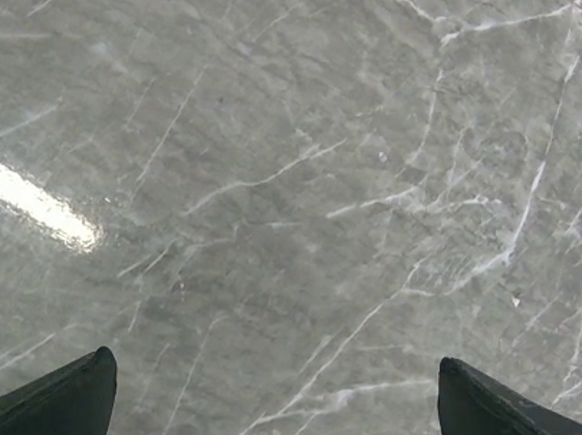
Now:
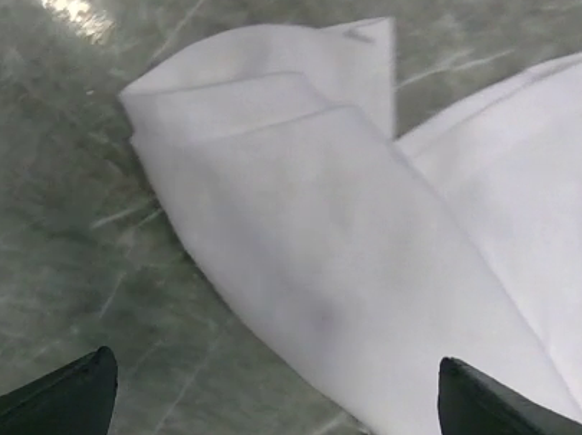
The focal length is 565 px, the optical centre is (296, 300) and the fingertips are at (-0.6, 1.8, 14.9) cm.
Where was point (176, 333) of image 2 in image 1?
[177, 338]
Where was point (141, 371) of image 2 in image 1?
[160, 365]
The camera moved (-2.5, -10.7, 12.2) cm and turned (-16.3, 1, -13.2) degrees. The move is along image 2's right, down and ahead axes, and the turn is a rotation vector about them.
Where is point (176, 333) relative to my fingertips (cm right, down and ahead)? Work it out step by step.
In image 1: (177, 338)
Lens distortion: small
Corrected for the turn = (177, 338) rotated by (16.3, -1, 13.2) degrees = (176, 146)
Parallax in y = 146 - 333 = -187 px
Pixels from centre = 146 - 300 = -154 px
Depth = (focal length · move down - pixels from centre · move ahead) / parallax = (565 · (-10.7) - (-154) · 12.2) / (-187) = (-6045.5 - (-1878.8)) / (-187) = -4166.7 / (-187) = 22.3 cm
Right of the camera = (x - centre x) · depth / focal length = (176 - 296) · 22.3 / 565 = -4.7 cm
Down from the camera = (y - centre y) · depth / focal length = (333 - 300) · 22.3 / 565 = 1.3 cm
Offset = (right, down, depth) - fingertips = (-4.7, 1.3, 22.3) - (-0.6, 1.8, 14.9) = (-4.1, -0.5, 7.4) cm
Would closing now pinch that exact spot? no
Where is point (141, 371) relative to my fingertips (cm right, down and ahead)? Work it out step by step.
In image 1: (160, 365)
Lens distortion: small
Corrected for the turn = (160, 365) rotated by (16.3, -1, 13.2) degrees = (155, 169)
Parallax in y = 169 - 371 = -202 px
Pixels from centre = 169 - 300 = -131 px
Depth = (focal length · move down - pixels from centre · move ahead) / parallax = (565 · (-10.7) - (-131) · 12.2) / (-202) = (-6045.5 - (-1598.2)) / (-202) = -4447.3 / (-202) = 22.0 cm
Right of the camera = (x - centre x) · depth / focal length = (141 - 296) · 22.0 / 565 = -6.0 cm
Down from the camera = (y - centre y) · depth / focal length = (371 - 300) · 22.0 / 565 = 2.8 cm
Offset = (right, down, depth) - fingertips = (-6.0, 2.8, 22.0) - (-0.6, 1.8, 14.9) = (-5.4, 1.0, 7.1) cm
Would closing now pinch that exact spot? no
